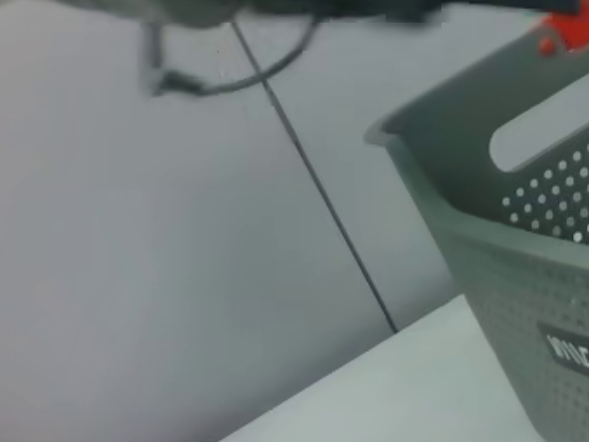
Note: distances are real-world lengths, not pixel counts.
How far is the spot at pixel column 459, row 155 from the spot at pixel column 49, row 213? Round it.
34 centimeters
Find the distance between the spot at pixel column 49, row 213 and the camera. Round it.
77 centimeters
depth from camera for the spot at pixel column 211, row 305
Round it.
81 centimeters
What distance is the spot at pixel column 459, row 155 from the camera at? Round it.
56 centimeters
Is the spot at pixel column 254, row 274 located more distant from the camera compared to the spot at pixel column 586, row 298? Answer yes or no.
Yes
